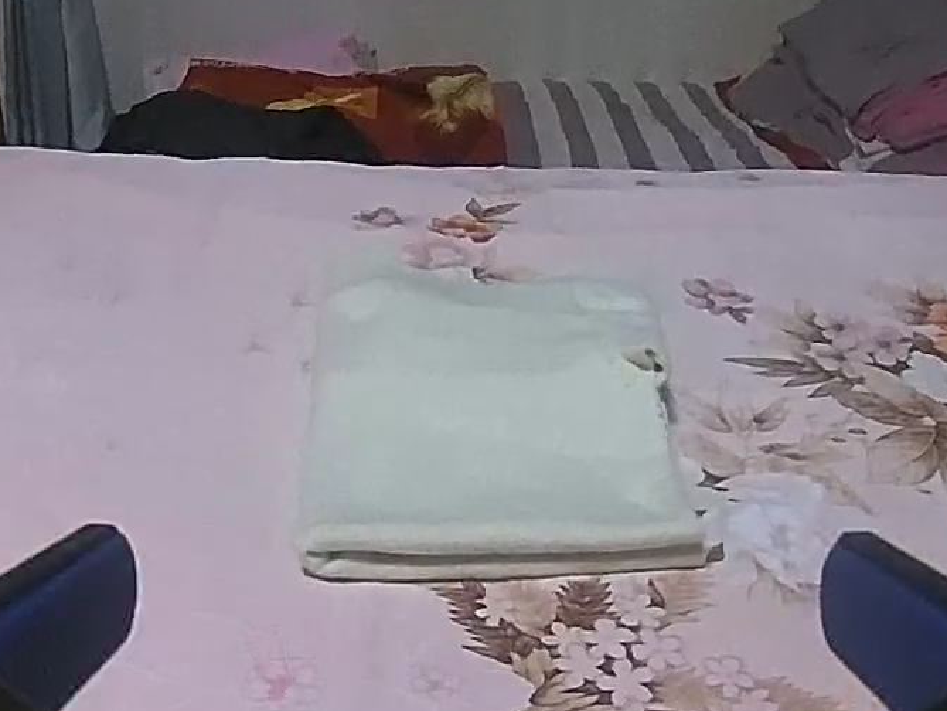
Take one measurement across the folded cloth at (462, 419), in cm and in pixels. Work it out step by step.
Actual size ≈ 17.7 cm
Edge pixels: (306, 419), (671, 419)
Size in the image = 671 - 306 = 365 px
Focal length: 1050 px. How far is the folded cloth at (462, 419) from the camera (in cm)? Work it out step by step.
Depth = focal length × actual size / size in the image = 1050 × 17.7 / 365 = 50.9 cm
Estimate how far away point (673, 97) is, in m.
2.148
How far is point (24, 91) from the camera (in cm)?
202.7
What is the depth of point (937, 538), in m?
0.465
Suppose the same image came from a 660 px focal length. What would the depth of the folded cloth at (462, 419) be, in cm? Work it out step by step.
Depth = focal length × actual size / size in the image = 660 × 17.7 / 365 = 32.0 cm
